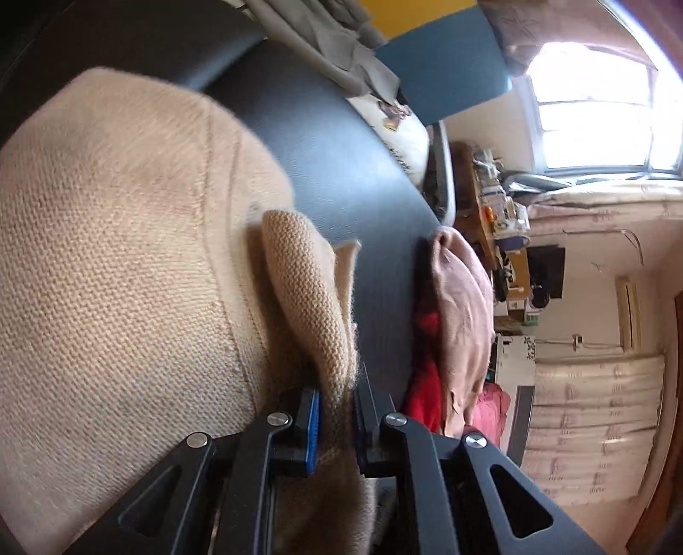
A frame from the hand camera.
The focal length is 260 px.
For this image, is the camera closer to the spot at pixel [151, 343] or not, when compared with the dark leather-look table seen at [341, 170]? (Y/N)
Y
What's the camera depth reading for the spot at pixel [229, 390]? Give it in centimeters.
about 10.1 cm
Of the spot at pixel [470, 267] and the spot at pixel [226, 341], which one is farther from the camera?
the spot at pixel [470, 267]
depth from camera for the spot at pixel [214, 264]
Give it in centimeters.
about 11.5 cm
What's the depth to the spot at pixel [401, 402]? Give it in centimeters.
about 34.5 cm
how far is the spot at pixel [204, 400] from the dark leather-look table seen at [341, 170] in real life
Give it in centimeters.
about 26.5 cm
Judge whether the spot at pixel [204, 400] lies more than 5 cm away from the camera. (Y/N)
Y
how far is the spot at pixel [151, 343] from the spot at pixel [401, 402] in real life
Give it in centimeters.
about 33.7 cm
